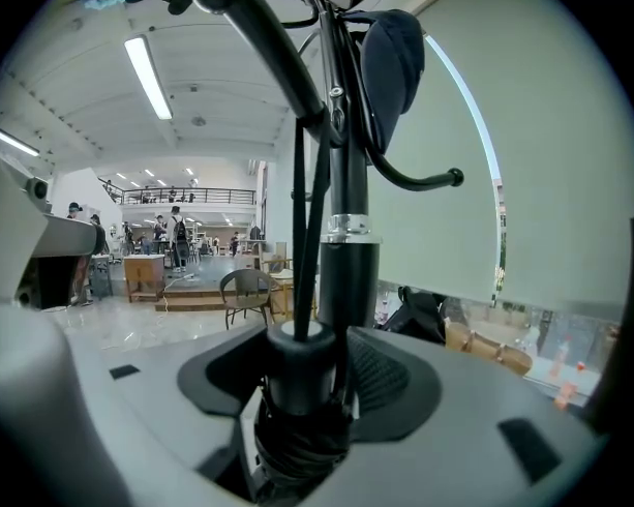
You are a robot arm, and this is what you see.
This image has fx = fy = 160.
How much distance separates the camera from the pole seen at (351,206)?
It's roughly 11.1 centimetres from the lens.
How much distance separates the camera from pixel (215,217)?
It's roughly 377.9 centimetres from the lens.
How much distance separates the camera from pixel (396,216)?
It's roughly 82.6 centimetres from the lens.
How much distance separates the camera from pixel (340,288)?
It's roughly 10.7 centimetres from the lens.
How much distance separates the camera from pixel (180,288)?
It's roughly 217.8 centimetres from the lens.
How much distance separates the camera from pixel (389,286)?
It's roughly 88.3 centimetres from the lens.
